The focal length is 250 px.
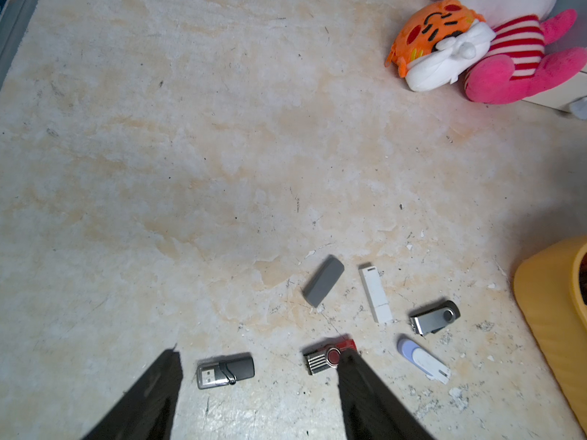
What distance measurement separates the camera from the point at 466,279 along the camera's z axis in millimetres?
318

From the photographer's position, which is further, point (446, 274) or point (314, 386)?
point (446, 274)

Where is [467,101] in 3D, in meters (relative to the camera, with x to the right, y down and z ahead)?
(0.243, -0.159, 0.382)

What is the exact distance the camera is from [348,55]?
35.3cm

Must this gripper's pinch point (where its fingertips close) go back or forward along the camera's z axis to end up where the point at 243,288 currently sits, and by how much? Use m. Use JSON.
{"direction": "forward", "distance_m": 0.158}

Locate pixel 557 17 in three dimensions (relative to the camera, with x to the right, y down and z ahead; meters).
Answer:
(0.314, -0.229, 0.338)

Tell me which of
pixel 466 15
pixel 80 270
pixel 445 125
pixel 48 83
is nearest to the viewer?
pixel 80 270

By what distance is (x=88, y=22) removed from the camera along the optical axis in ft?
0.908

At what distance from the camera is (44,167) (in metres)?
0.230

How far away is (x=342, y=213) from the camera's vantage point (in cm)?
29.9

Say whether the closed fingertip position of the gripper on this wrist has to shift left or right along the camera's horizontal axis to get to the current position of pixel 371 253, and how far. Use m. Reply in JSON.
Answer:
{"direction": "right", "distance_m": 0.098}

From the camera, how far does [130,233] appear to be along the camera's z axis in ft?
0.778

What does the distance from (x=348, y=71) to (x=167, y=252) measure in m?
0.319

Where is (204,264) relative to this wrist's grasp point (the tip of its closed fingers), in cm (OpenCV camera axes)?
(-8.3, -0.7, 15.4)

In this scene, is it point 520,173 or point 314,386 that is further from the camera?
point 520,173

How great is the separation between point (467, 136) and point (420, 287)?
0.699 ft

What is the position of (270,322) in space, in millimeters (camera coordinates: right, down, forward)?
(-25, 99, 253)

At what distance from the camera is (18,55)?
0.248 meters

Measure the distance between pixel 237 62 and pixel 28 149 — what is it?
253mm

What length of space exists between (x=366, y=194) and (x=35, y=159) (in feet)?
1.209

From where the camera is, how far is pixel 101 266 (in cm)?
22.4

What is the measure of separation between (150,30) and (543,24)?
487mm

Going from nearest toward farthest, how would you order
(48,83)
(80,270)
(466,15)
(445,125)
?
(80,270), (48,83), (466,15), (445,125)

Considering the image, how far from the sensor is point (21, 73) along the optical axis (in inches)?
9.64

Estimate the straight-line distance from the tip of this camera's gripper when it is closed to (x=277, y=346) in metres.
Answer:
0.170

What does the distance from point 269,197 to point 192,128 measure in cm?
11.9
